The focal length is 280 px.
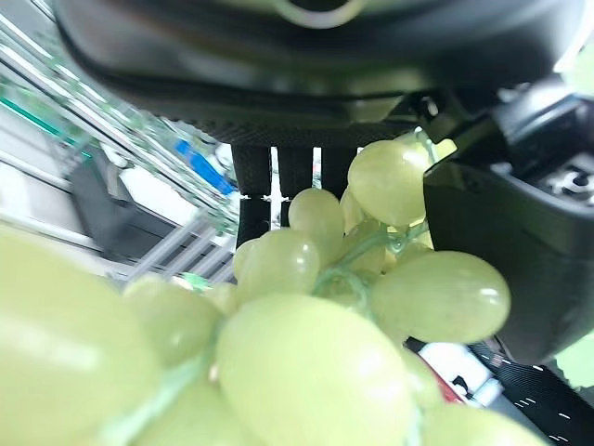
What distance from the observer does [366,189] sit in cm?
7.8

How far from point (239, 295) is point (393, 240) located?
0.045 m

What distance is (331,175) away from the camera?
117mm

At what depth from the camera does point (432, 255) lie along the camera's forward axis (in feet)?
0.220

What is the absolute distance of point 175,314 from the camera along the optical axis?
0.174 feet

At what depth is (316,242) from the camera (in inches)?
3.21

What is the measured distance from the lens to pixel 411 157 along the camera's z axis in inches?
2.96

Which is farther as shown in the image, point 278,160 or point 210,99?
point 278,160

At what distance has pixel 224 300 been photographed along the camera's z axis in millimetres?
71

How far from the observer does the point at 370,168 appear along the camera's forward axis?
0.077 meters

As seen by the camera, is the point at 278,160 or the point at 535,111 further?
the point at 278,160

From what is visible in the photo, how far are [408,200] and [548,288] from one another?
0.113ft

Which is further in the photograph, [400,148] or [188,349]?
[400,148]

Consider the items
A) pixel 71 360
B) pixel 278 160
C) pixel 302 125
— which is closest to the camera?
pixel 71 360

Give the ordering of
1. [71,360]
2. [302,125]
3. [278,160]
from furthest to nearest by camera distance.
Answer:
[278,160], [302,125], [71,360]

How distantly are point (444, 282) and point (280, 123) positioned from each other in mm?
49

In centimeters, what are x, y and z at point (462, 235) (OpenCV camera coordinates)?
(3.4, 0.1, 6.3)

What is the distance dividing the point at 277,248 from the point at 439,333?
0.043 meters

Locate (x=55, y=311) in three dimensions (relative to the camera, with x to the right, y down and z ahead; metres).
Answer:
(-0.037, 0.011, 0.040)

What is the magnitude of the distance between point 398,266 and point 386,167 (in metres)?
0.027

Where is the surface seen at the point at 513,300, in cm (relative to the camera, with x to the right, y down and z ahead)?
(4.4, 1.5, 6.1)

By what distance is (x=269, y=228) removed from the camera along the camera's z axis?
0.134 metres
